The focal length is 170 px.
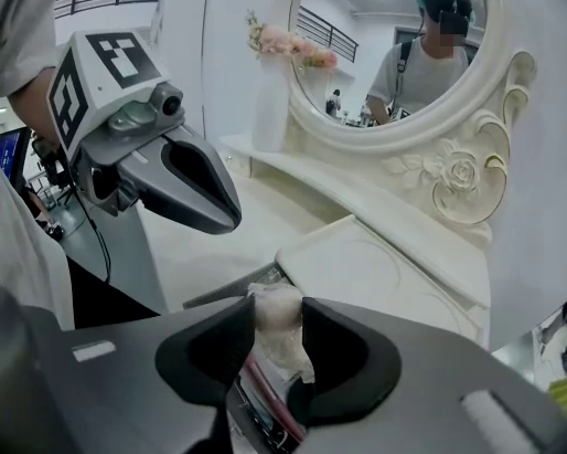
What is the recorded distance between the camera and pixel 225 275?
23.8 cm

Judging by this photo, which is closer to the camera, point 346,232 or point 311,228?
point 346,232

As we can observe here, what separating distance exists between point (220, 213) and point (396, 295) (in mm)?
197

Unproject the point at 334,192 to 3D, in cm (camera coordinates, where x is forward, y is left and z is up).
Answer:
(27.7, -8.9, 5.8)

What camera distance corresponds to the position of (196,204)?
11.6cm

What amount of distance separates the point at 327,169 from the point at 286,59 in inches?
10.96

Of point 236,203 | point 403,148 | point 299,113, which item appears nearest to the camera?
point 236,203

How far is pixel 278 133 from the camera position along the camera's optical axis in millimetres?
389

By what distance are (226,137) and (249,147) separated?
15.8 centimetres

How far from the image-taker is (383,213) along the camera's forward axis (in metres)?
0.245

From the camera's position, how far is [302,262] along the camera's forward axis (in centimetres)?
18.0

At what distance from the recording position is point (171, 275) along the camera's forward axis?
0.724 feet

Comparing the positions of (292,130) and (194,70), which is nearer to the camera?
(292,130)

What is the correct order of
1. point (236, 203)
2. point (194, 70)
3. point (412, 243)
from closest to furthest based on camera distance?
point (236, 203)
point (412, 243)
point (194, 70)

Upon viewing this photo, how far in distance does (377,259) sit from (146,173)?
250mm

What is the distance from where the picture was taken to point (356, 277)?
0.567 feet

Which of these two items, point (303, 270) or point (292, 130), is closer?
point (303, 270)

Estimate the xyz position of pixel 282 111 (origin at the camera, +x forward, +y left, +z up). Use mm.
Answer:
(360, 0, 289)

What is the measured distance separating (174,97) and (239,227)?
0.250 meters

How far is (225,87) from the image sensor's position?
0.687 m

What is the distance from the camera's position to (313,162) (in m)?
0.379

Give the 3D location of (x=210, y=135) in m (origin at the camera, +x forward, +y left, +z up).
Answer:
(0.981, 0.504, 0.623)

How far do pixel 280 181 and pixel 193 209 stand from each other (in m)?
0.398
